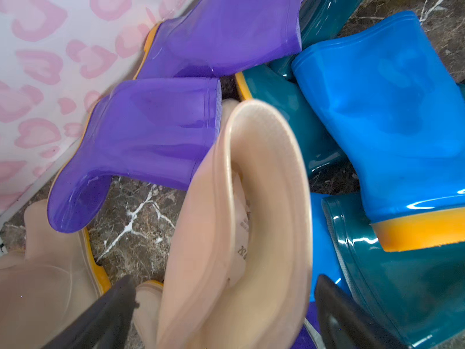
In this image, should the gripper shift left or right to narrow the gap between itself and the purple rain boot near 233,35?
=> right
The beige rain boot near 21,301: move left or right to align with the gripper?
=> right
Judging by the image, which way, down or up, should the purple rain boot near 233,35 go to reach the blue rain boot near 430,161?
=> down
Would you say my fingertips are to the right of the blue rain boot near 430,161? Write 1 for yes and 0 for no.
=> 0
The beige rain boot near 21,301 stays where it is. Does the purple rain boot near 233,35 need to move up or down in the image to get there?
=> down
